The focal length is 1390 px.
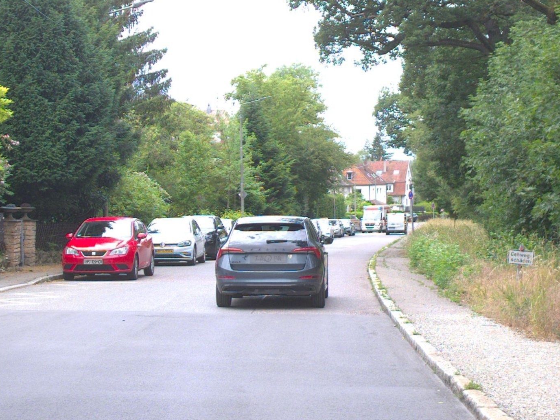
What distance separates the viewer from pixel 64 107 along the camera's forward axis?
34.6 m

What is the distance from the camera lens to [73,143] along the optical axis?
34.7 m

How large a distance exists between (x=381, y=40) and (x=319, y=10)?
484 cm

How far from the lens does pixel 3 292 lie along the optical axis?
83.7 feet

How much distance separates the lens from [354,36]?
2208 inches

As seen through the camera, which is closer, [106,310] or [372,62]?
[106,310]

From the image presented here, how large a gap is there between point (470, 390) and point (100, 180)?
89.0 ft

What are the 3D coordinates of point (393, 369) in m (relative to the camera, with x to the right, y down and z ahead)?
(1.11, 1.54, 13.57)

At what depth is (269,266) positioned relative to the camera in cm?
2099

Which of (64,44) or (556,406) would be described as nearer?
(556,406)

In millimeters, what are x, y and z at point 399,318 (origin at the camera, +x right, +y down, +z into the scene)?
(1715, 1547, 20136)

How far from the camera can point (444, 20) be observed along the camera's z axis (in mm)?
49137

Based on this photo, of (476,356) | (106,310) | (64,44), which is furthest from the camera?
(64,44)

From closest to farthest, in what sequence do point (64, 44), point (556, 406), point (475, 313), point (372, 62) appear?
1. point (556, 406)
2. point (475, 313)
3. point (64, 44)
4. point (372, 62)

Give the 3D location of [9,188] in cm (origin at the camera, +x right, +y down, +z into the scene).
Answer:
(-629, -50, 3233)

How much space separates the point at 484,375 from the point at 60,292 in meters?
15.2

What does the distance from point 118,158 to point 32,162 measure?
10.8 ft

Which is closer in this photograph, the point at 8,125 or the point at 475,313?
the point at 475,313

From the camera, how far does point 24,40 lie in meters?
34.3

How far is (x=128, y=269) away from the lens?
3086cm

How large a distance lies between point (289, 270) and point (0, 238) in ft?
34.1

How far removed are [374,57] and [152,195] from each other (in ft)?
43.5

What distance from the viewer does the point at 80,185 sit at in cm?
3632
